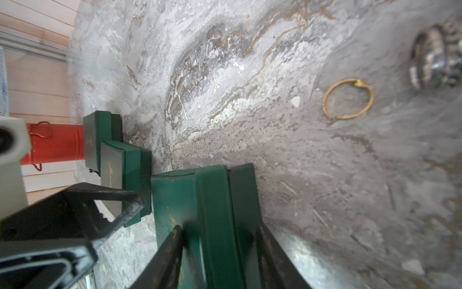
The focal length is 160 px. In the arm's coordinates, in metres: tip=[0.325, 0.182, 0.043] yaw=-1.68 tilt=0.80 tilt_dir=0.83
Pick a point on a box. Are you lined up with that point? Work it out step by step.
Box: pixel (214, 200)
Spot straight below the gripper: (222, 234)
Error right in the image ~ 0.001 m
Error up in the image ~ 0.021 m
Image right, in the arm's axes = (cos(yaw), sin(yaw)) = (cos(-1.68), sin(-1.68)) = (-0.109, -0.994)
Image up, in the arm's axes = (-sin(yaw), cos(yaw)) = (0.994, -0.109)
Move = error right * image right + error up * image up = 0.001 * (-0.109, -0.994) + 0.021 * (0.994, -0.109) = (0.021, -0.003) m
New position = tip + move = (0.325, 0.182) + (0.021, -0.003) = (0.346, 0.179) m
Length of the move = sqrt(0.021**2 + (-0.003)**2) = 0.021 m
Lined up (within 0.02 m)? 0.021 >= 0.02, so no
